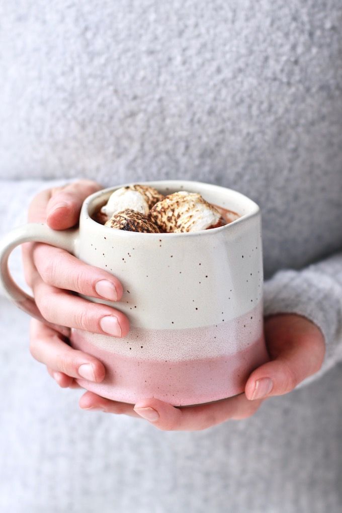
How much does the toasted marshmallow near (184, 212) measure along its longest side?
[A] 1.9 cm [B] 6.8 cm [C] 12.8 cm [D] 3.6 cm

D

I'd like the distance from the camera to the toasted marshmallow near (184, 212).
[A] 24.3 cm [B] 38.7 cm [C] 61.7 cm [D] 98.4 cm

B

